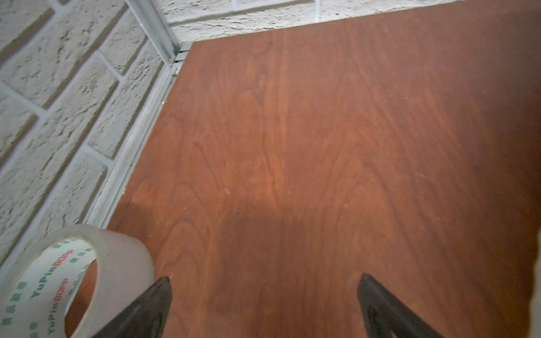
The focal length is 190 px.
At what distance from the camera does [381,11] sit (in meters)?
0.312

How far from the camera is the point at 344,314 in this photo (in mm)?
133

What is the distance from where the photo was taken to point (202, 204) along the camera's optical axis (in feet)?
0.633

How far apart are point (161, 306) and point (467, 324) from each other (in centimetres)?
17.8

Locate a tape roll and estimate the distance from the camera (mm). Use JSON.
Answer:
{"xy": [122, 258], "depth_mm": 150}

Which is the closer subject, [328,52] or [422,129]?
[422,129]

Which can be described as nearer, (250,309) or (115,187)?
(250,309)

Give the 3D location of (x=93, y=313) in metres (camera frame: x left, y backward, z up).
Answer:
(0.110, -0.120, -0.083)

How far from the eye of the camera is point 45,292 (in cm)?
16.0

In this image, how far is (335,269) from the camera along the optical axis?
145 millimetres

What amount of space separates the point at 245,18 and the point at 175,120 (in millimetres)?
229

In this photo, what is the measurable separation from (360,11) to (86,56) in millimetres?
414

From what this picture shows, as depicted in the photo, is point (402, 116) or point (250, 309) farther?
point (402, 116)

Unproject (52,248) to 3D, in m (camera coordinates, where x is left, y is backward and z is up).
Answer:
(0.172, -0.152, -0.056)

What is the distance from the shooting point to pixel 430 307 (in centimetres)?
12.4

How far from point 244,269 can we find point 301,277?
0.153ft

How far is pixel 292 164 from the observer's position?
196mm

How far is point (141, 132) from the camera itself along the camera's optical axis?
291 millimetres
